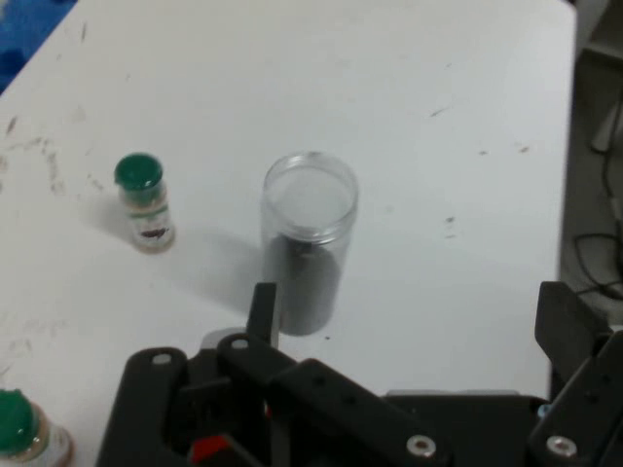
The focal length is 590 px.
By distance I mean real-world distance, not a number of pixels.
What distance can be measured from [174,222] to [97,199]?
78mm

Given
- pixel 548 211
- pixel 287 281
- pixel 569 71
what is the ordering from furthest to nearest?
pixel 569 71 > pixel 548 211 > pixel 287 281

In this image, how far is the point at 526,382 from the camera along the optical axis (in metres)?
0.50

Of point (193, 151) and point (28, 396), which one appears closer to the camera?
point (28, 396)

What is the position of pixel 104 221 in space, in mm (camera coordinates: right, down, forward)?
(-195, -11, 555)

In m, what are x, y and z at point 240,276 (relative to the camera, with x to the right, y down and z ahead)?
(-0.065, 0.040, 0.533)

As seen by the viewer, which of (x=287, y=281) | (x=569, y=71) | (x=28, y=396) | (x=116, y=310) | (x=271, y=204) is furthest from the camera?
(x=569, y=71)

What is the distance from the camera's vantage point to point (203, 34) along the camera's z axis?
27.36 inches

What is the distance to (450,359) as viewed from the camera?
0.50 m

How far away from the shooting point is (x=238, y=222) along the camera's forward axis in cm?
56.4

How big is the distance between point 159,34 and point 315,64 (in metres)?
0.19

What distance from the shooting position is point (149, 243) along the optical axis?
20.66 inches

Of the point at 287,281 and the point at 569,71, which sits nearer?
the point at 287,281

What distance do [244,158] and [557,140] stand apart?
336 mm

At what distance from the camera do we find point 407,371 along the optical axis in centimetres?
49.7

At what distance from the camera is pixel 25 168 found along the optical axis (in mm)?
579

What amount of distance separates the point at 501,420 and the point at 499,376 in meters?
0.42

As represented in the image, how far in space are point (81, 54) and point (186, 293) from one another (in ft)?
1.07

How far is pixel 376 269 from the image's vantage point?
54.5 cm

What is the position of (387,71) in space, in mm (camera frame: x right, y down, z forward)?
(87, -186, 679)

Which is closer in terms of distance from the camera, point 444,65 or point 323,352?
point 323,352

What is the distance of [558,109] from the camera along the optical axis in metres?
0.67

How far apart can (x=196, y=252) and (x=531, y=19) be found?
514 mm
